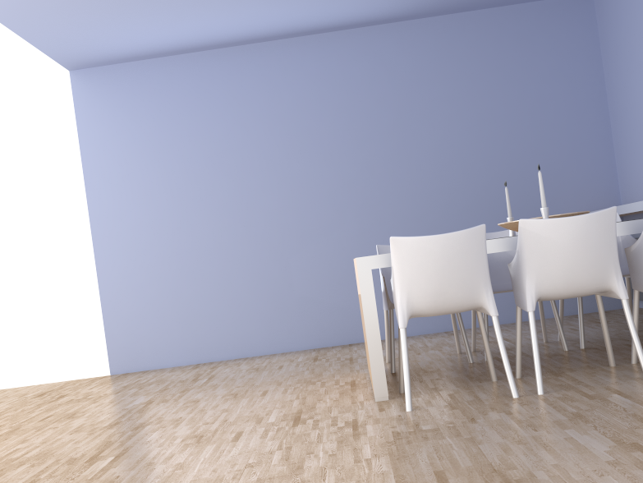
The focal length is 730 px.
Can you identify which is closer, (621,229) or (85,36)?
(621,229)

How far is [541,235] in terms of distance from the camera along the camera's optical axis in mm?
3307

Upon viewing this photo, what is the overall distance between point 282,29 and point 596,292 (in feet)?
12.3

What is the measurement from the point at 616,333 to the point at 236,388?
2526 mm

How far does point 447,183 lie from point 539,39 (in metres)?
1.45

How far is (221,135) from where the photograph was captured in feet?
20.9

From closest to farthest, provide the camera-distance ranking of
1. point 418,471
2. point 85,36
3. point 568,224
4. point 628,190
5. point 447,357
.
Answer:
1. point 418,471
2. point 568,224
3. point 447,357
4. point 85,36
5. point 628,190

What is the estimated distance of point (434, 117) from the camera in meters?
6.32

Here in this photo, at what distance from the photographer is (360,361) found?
5127mm

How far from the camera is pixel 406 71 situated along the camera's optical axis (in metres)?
6.34

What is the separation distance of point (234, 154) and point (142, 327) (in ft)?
5.61

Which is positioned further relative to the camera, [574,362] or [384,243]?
[384,243]

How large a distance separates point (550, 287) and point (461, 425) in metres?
0.86

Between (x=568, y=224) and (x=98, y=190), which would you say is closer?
(x=568, y=224)

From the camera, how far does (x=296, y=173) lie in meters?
6.34

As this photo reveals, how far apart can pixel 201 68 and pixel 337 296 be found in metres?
2.31

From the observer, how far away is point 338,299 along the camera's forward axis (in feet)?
20.7

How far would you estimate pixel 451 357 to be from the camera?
4.71 metres

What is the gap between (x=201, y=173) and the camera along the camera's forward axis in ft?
20.9

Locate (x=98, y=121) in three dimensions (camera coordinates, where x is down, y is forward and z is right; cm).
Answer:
(-105, 641, -196)

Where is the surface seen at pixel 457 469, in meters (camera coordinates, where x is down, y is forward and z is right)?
(0.72, 2.29, 0.43)

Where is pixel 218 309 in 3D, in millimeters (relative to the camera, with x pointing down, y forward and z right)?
(592, 6327, -896)

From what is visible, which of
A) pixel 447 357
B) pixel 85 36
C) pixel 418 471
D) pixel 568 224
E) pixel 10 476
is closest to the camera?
pixel 418 471
